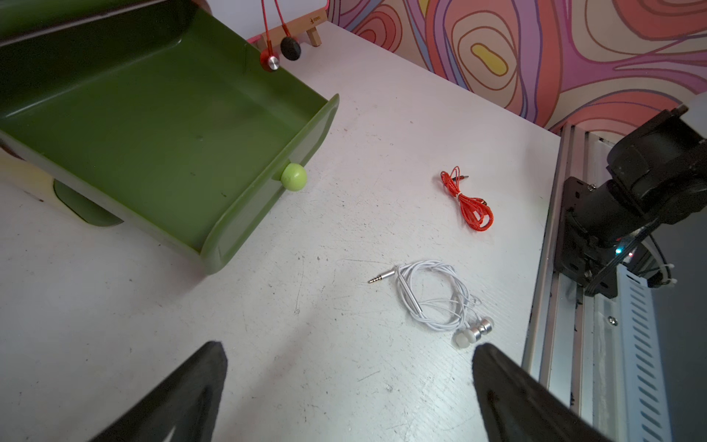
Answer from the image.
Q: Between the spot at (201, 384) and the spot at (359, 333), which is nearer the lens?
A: the spot at (201, 384)
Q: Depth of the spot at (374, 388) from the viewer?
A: 8.2 in
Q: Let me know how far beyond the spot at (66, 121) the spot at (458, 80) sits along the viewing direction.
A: 16.9 in
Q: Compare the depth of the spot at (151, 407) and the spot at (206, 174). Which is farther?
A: the spot at (206, 174)
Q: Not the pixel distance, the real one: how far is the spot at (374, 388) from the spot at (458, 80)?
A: 25.9 in
